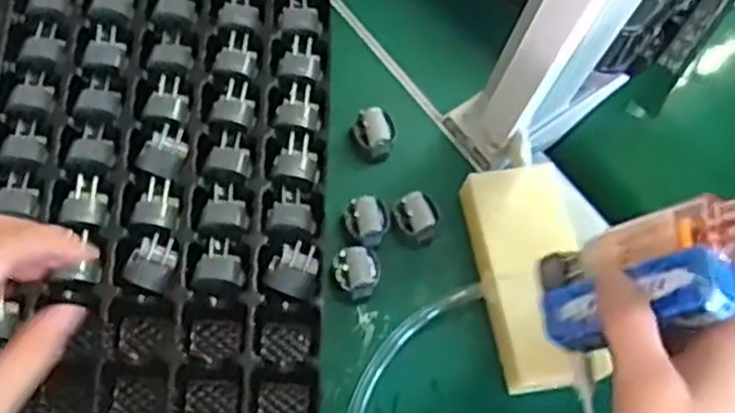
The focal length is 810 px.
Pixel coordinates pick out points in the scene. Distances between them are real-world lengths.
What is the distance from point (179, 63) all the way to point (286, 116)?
69 mm

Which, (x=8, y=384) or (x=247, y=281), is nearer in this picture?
(x=8, y=384)

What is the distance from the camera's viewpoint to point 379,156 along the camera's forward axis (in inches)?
18.90

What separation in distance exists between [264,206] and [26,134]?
139 millimetres

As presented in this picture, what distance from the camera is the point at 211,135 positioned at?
0.450m

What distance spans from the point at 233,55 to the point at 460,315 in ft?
0.649

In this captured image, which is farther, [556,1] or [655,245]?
[556,1]

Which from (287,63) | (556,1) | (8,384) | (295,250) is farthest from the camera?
(287,63)

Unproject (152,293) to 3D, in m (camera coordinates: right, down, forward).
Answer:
(-0.113, 0.046, 0.411)

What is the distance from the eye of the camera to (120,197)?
0.422 metres

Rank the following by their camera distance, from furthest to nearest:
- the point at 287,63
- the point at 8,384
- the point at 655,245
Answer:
the point at 287,63 → the point at 655,245 → the point at 8,384

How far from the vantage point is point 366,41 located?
502 millimetres

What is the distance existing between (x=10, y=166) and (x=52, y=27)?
0.299ft

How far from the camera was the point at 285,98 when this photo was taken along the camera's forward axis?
46.6 centimetres

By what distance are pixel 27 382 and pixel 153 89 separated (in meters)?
0.202

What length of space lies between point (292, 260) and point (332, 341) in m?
0.051

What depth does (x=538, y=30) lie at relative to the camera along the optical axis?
40.5 centimetres

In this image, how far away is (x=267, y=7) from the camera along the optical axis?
48.5cm

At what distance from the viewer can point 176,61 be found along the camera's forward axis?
463mm

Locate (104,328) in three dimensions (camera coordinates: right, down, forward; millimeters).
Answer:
(-133, 62, 396)

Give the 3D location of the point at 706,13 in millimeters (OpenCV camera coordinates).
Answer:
(200, -114, 511)

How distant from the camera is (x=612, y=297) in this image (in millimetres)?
334

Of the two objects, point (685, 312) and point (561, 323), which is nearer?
point (685, 312)
